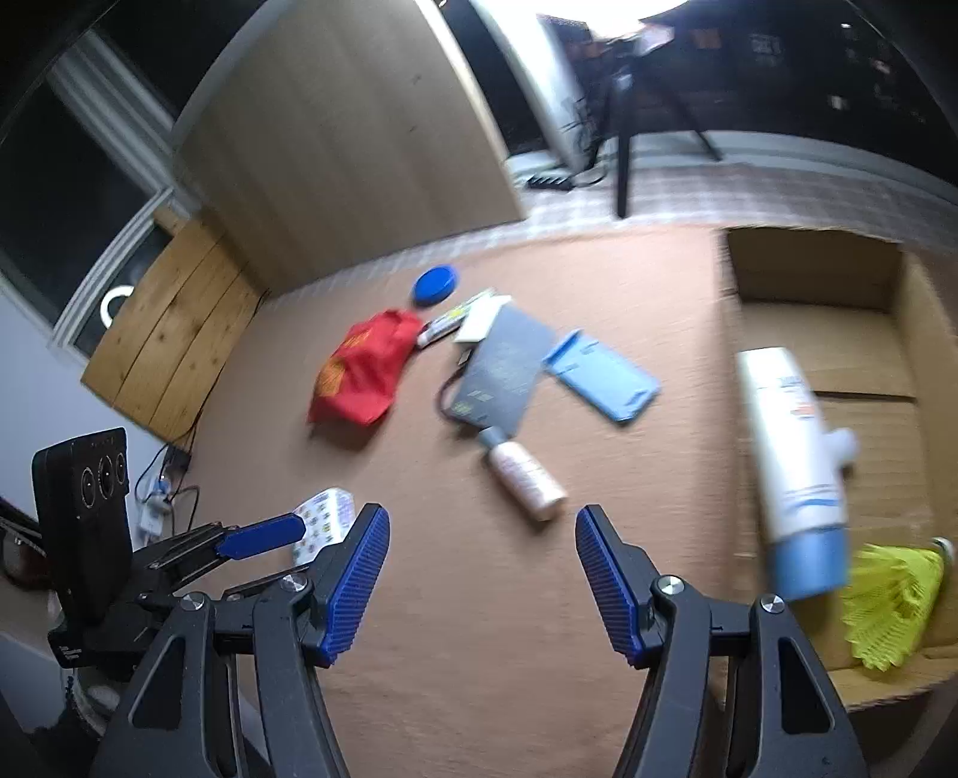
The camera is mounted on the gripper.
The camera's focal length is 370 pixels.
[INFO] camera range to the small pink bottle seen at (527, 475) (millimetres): 210
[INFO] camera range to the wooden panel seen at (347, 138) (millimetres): 344
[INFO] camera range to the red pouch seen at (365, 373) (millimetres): 301
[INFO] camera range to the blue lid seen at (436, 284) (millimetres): 363
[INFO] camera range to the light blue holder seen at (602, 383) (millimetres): 233
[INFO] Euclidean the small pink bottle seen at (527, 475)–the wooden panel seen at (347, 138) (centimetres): 44.7
